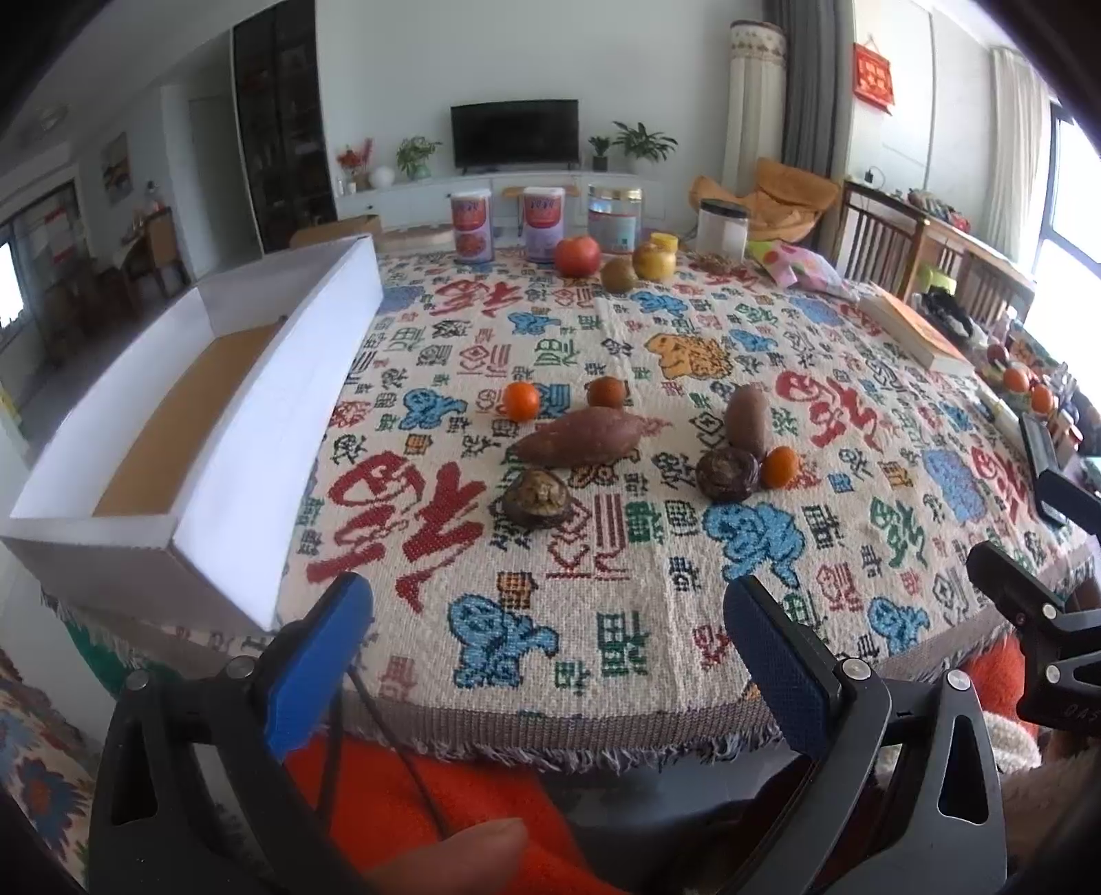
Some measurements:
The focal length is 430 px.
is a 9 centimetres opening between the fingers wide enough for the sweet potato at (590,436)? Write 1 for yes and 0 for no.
1

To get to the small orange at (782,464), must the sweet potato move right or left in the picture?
Right.

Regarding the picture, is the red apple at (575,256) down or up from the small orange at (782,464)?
Up.

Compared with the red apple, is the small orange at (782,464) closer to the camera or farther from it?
Closer.

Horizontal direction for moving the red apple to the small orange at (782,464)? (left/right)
Right.

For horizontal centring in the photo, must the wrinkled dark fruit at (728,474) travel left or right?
Left.

